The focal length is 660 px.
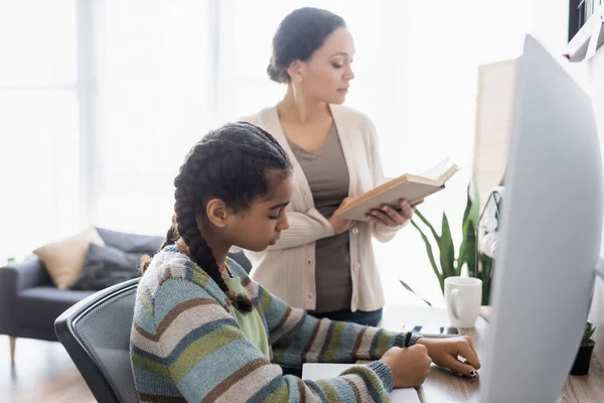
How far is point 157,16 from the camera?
4.16 metres

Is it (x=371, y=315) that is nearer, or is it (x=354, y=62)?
(x=371, y=315)

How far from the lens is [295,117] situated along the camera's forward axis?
178cm

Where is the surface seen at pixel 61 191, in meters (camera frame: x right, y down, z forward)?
(-1.63, -0.07, 4.52)

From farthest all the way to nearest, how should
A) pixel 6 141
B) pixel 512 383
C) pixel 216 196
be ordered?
1. pixel 6 141
2. pixel 216 196
3. pixel 512 383

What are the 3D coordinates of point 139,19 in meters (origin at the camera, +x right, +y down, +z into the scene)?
(-1.03, -1.15, 4.21)

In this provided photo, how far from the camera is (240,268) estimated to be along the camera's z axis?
52.6 inches

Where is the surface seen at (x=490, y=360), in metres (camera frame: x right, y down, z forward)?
(0.13, 0.11, 0.46)

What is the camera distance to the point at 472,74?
12.0 ft

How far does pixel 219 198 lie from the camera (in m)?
1.10

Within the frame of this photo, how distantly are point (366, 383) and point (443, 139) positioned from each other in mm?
2864

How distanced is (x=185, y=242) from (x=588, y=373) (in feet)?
2.36

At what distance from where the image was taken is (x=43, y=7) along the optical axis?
175 inches

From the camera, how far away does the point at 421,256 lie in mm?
3828

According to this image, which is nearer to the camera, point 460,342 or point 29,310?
point 460,342

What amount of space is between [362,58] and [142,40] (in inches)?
56.2

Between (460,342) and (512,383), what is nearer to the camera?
(512,383)

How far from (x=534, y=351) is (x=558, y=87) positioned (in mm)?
193

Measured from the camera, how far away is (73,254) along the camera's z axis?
395 cm

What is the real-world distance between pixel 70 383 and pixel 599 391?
2946mm

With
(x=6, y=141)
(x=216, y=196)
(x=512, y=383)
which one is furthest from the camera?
(x=6, y=141)

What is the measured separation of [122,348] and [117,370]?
57 mm

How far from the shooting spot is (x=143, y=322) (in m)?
0.97
